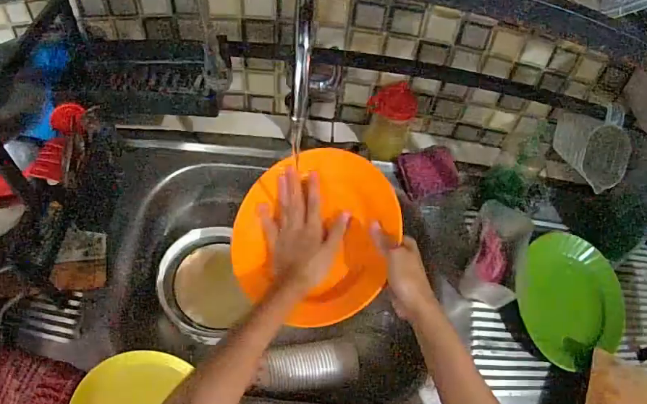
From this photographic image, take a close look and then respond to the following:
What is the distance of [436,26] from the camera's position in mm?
580

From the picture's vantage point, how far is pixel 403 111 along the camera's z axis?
0.71m

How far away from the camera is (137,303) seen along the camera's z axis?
597mm

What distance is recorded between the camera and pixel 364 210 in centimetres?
53.0

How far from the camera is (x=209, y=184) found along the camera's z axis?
0.78 metres

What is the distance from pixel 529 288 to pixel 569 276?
0.09 meters

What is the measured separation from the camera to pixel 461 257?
0.66 metres

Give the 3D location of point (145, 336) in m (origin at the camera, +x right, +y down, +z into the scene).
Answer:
(-0.249, 0.190, 0.573)

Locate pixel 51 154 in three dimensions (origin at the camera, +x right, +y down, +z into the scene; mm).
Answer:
(-299, -59, 428)

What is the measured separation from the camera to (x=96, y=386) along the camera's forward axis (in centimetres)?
41.2

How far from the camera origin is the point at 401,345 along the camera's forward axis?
636 mm

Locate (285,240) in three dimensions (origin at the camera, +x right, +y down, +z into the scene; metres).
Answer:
(-0.047, 0.048, 0.548)

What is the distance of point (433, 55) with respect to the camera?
2.029 feet
